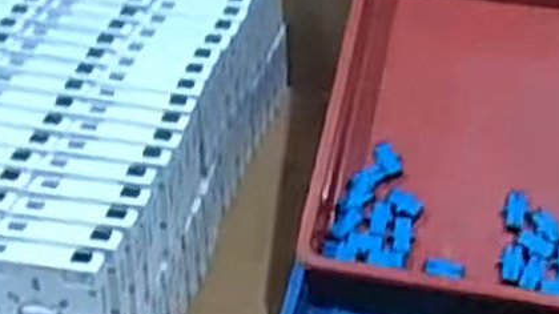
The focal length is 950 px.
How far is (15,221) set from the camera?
0.647 m

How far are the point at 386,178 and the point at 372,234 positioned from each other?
54mm

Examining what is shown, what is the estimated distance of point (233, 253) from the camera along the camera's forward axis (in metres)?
0.859

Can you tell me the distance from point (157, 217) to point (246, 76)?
21.4 cm

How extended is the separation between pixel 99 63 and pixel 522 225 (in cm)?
36.7

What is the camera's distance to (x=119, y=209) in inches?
25.69

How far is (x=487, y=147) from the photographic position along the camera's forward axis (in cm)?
83.0

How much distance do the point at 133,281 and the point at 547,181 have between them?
0.367 metres

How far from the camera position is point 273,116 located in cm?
96.2

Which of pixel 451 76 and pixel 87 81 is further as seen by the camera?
pixel 451 76

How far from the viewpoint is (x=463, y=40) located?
33.29 inches

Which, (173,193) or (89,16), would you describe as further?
(89,16)

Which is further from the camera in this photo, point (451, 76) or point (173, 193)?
point (451, 76)

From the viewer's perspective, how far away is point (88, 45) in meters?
0.800

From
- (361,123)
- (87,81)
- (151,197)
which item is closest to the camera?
(151,197)

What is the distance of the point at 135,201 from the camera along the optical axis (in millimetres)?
660

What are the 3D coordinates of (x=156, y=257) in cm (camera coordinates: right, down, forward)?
(-9.0, 7.4, 70.1)

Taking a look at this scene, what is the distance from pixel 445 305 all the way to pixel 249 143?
25.5 cm

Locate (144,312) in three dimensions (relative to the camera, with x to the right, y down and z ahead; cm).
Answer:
(-9.9, 11.4, 69.9)

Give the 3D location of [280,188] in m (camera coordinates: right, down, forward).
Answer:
(0.001, 0.030, 0.922)

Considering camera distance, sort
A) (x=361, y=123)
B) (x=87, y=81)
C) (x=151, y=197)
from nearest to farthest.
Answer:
(x=151, y=197) < (x=87, y=81) < (x=361, y=123)

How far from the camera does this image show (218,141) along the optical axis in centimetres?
81.6

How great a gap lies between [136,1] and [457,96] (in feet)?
0.965
